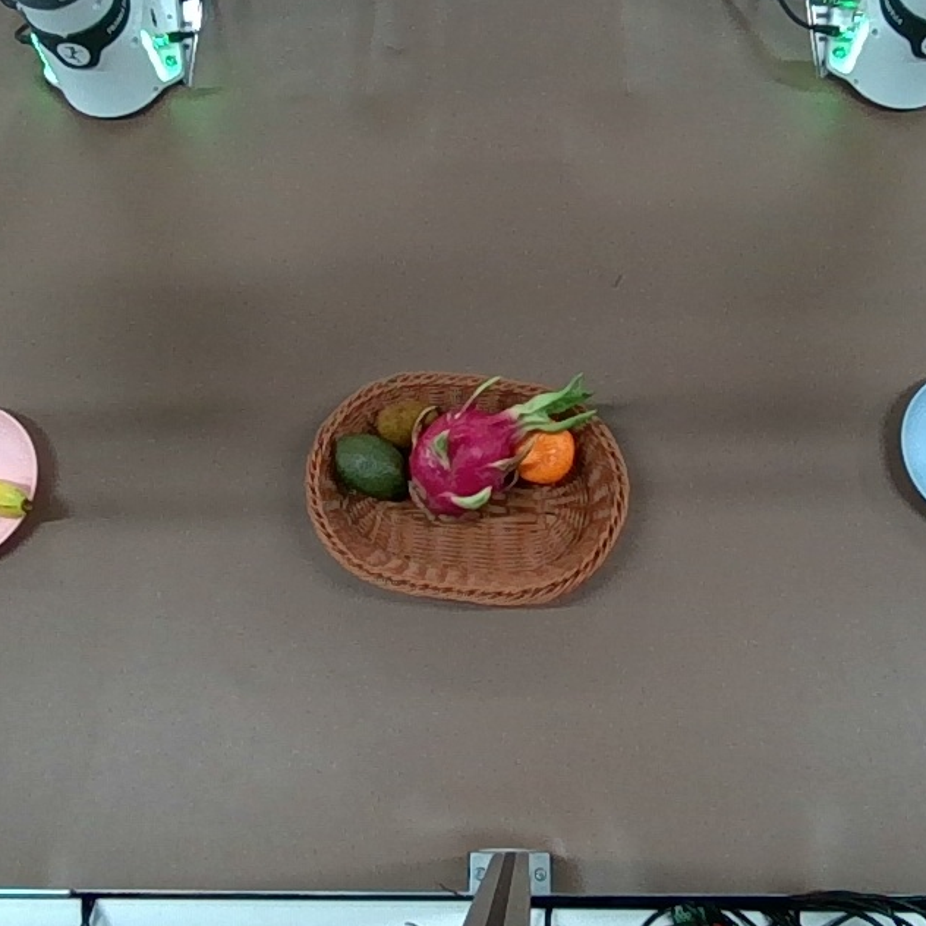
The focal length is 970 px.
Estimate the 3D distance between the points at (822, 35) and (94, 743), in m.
1.261
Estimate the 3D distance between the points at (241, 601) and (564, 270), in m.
0.551
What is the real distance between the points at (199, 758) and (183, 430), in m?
0.369
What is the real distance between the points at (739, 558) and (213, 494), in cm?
60.1
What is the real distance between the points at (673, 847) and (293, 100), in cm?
102.3
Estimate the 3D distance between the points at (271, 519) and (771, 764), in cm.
60.0
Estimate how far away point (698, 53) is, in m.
1.321
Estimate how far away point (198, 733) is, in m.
1.018
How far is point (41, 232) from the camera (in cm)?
123.6
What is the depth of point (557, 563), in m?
1.055
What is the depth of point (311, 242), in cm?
122.6
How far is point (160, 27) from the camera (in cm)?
129.6
